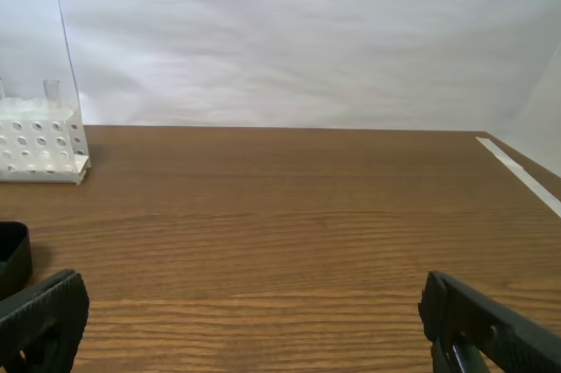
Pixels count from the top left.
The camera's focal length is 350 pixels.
Operator: Should the hand be moved left or right to match up with the rack at (2,145)?
Robot: Left.
Operator: Along the direction of approach, how far does the rack at (2,145) lie ahead of the tips?
Robot: 31.0 cm.
